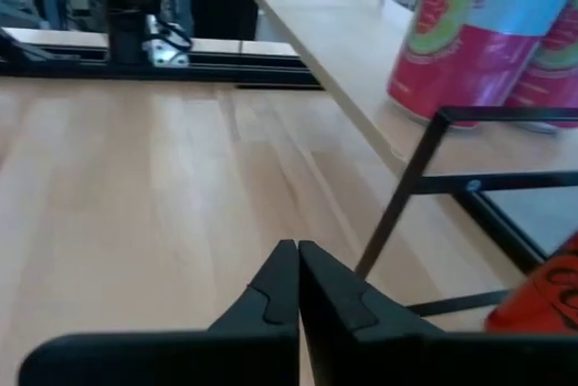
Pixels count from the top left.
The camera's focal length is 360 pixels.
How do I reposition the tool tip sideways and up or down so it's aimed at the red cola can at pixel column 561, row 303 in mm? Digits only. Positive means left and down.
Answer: -164, 75
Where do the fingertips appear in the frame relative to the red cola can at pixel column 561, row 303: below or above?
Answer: above
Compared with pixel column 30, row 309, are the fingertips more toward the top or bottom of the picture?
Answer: top
